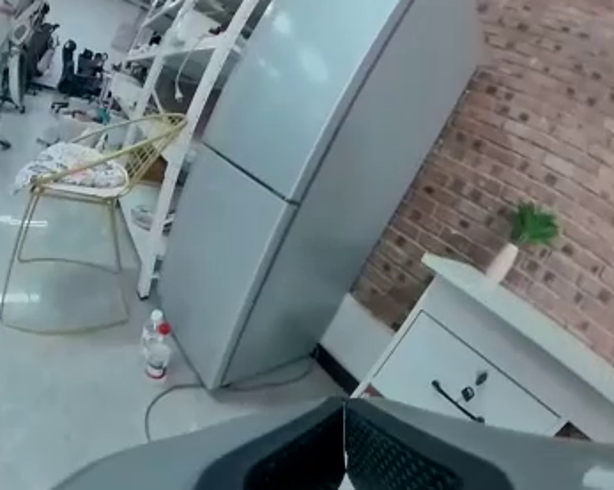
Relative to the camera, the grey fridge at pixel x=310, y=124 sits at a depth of 554 mm.
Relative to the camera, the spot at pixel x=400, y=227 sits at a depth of 1024 mm.
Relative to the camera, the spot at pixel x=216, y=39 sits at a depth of 803 mm.
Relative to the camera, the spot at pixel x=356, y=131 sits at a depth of 607 mm.
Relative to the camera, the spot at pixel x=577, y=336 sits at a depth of 569 mm.
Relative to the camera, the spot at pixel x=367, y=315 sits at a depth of 1051 mm.
